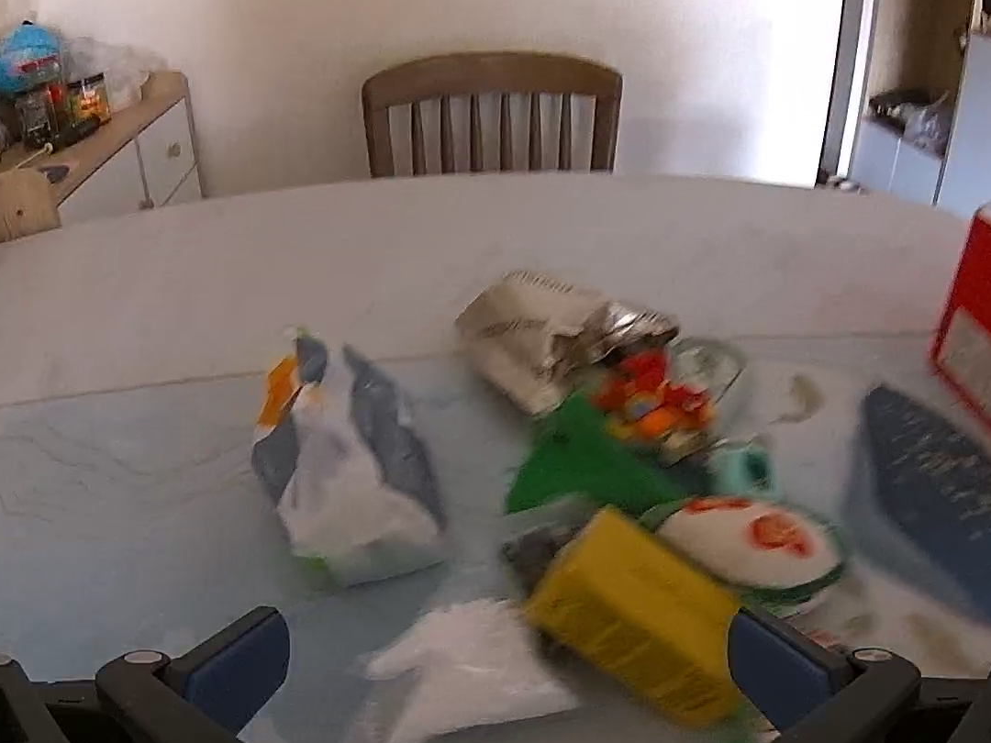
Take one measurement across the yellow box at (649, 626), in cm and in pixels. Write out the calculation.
True span ≈ 4.2 cm
Endpoints: (615, 677), (691, 566)
Apparent span = √((691 − 615)² + (677 − 566)²) = 135 px
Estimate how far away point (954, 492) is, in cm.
29.4
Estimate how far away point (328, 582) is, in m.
0.254
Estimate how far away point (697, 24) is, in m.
1.100
